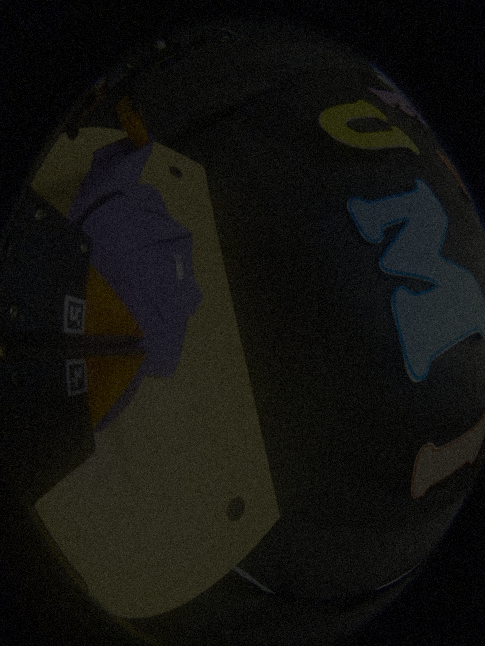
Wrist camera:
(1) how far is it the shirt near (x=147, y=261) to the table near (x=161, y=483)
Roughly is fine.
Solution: 370 mm
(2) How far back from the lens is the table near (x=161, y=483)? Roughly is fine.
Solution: 227 mm
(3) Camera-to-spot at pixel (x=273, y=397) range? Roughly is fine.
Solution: 432 mm
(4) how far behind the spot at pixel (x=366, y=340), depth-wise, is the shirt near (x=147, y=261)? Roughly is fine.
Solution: 48 mm
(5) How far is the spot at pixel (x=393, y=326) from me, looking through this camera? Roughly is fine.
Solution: 266 mm
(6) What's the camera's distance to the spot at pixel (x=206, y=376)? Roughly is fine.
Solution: 381 mm
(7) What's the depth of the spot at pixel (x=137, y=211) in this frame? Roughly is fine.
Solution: 351 mm
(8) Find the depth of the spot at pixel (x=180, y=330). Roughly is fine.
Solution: 352 mm
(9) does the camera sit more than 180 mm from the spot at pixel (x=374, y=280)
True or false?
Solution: true
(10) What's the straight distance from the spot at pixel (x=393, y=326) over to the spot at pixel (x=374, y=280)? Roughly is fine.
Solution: 81 mm
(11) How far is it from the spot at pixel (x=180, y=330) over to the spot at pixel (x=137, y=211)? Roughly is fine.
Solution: 273 mm
